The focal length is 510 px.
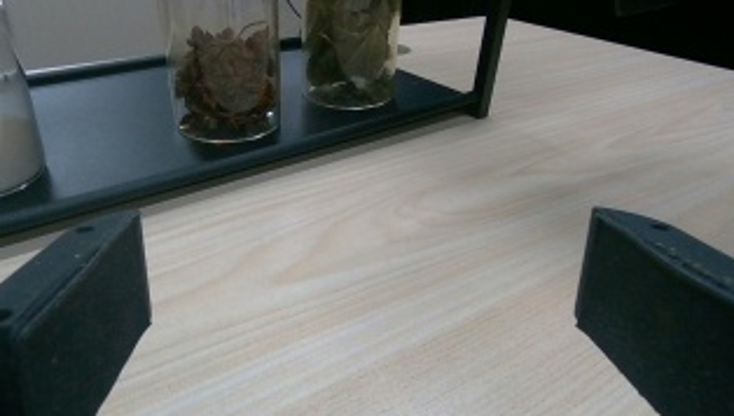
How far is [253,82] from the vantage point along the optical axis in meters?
0.27

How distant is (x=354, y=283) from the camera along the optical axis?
202mm

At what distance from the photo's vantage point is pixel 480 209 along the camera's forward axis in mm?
258

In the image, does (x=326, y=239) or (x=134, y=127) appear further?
(x=134, y=127)

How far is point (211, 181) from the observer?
262mm

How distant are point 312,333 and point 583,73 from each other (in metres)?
0.41

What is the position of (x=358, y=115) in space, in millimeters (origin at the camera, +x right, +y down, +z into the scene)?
(-6, -61, 337)

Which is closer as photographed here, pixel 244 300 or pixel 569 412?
pixel 569 412

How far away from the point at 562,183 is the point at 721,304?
230 millimetres

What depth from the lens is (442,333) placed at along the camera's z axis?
0.18m

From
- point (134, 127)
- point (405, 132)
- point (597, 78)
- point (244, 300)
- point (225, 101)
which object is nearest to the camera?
point (244, 300)

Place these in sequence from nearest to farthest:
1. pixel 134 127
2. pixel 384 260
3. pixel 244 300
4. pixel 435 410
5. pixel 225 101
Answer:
1. pixel 435 410
2. pixel 244 300
3. pixel 384 260
4. pixel 225 101
5. pixel 134 127

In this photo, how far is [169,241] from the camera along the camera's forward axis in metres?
0.21

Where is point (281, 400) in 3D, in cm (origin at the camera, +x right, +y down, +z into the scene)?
(-2.6, 5.8, 15.3)

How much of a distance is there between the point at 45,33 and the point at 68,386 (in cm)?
160.0

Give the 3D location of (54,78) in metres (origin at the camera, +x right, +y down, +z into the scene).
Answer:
(-0.229, -0.095, 0.350)

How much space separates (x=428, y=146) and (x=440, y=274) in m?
0.13

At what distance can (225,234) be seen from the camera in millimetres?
223

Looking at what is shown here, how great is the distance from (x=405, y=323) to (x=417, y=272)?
31 millimetres

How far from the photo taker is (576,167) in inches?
12.11

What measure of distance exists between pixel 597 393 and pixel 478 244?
8.1 cm

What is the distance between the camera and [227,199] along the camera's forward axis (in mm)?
247
